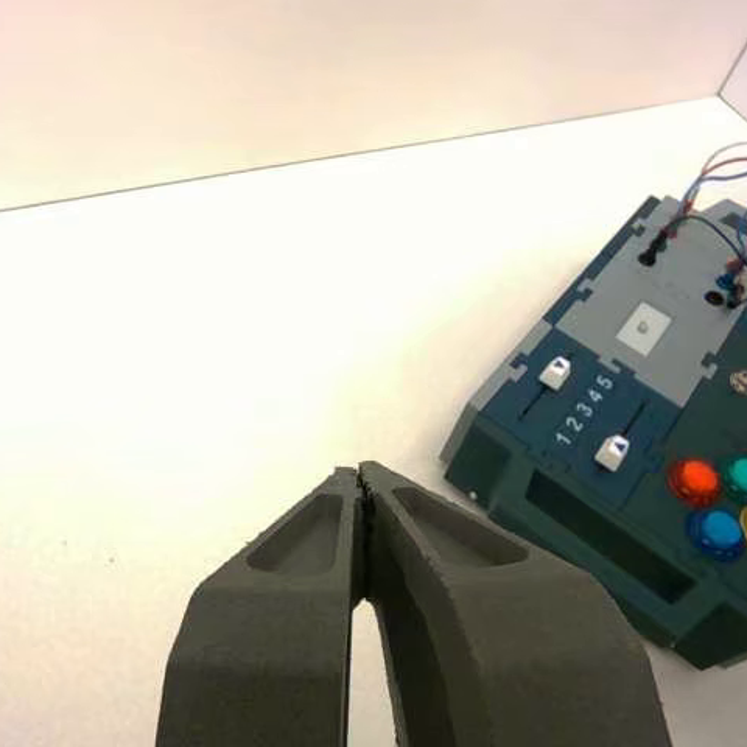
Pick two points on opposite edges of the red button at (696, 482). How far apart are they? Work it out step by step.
Real span ≈ 3.0 cm
Endpoints: (668, 482), (719, 482)
Span in the image = 719 - 668 = 51 px
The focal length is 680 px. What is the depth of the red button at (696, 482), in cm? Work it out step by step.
Depth = focal length * real span / span in the image = 680 * 3.0 / 51 = 40.0 cm
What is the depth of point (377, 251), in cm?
60.9
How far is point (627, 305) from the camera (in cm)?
48.8
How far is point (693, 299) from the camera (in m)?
0.496
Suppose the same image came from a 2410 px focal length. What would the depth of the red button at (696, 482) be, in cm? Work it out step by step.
Depth = focal length * real span / span in the image = 2410 * 3.0 / 51 = 141.8 cm
